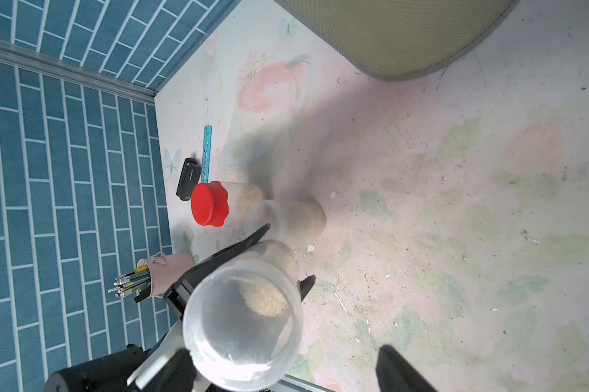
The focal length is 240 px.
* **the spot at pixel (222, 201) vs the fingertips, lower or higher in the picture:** higher
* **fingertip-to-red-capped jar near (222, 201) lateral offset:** 9.3 centimetres to the left
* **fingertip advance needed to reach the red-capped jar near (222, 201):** 29.5 centimetres
